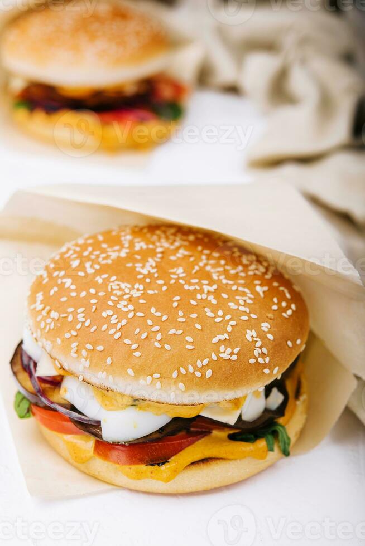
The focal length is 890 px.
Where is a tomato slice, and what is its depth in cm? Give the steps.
Location: (147, 449)
Edges: (97, 456), (209, 433)
Span in the image = sqrt((209 - 97)^2 + (456 - 433)^2) = 114 px
Real span: about 4.4 cm
Distance = focal length * real span / span in the image = 890 * 4.4 / 114 = 34.4 cm
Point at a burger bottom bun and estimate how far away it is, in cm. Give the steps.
Location: (193, 471)
Edges: (63, 458), (296, 440)
Span in the image = sqrt((296 - 63)^2 + (458 - 440)^2) = 234 px
Real span: about 9.0 cm
Distance = focal length * real span / span in the image = 890 * 9.0 / 234 = 34.2 cm
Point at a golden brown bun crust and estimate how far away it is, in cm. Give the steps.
Location: (166, 314)
Edges: (30, 298), (307, 332)
Span in the image = sqrt((307 - 30)^2 + (332 - 298)^2) = 279 px
Real span: about 10.8 cm
Distance = focal length * real span / span in the image = 890 * 10.8 / 279 = 34.5 cm
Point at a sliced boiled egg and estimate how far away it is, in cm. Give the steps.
Location: (111, 419)
Edges: (61, 390), (153, 431)
Span in the image = sqrt((153 - 61)^2 + (431 - 390)^2) = 101 px
Real span: about 3.8 cm
Distance = focal length * real span / span in the image = 890 * 3.8 / 101 = 33.5 cm
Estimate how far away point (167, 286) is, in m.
0.357
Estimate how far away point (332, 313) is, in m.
0.383
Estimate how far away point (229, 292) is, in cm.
36.0
